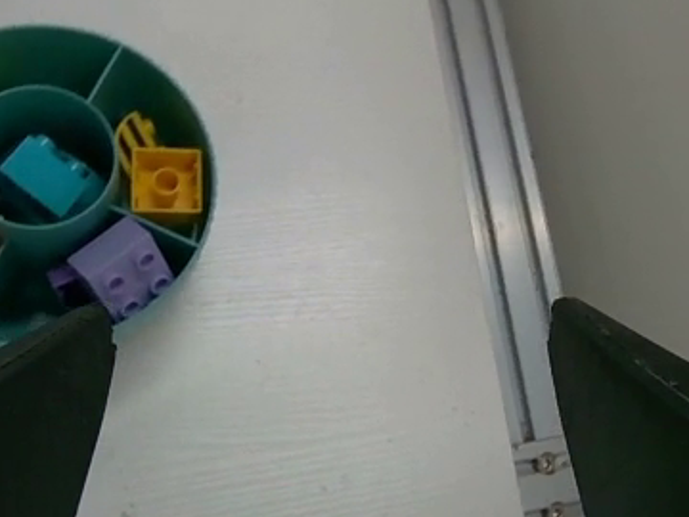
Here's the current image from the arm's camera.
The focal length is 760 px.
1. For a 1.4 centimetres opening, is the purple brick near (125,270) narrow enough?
No
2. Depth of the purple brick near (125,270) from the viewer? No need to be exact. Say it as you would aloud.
Thirty-one centimetres
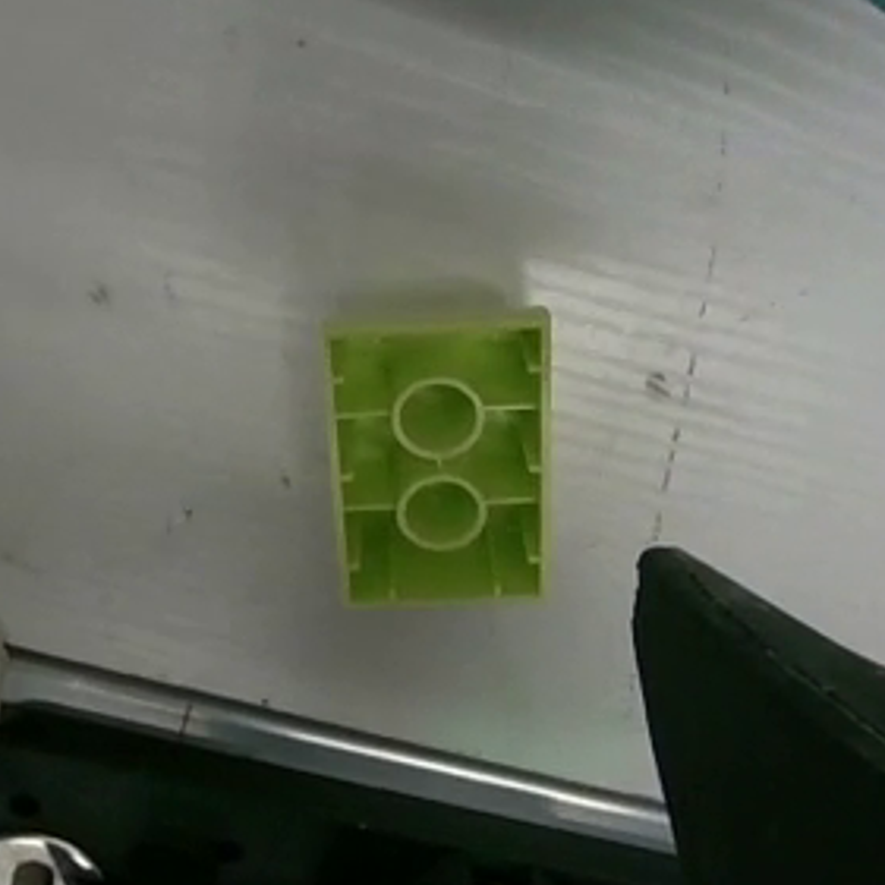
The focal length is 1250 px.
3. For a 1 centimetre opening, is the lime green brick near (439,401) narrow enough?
No
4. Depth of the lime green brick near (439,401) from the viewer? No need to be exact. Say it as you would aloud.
Eighteen centimetres
